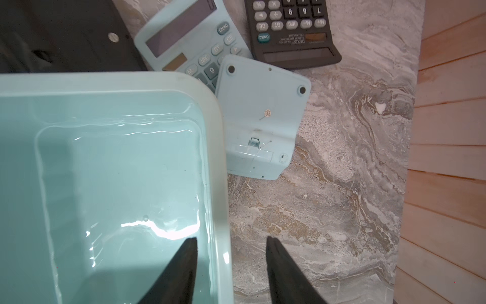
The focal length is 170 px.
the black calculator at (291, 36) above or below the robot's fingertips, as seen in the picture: Above.
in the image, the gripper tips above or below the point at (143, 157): Below.
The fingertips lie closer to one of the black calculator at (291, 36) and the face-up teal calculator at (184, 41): the face-up teal calculator.
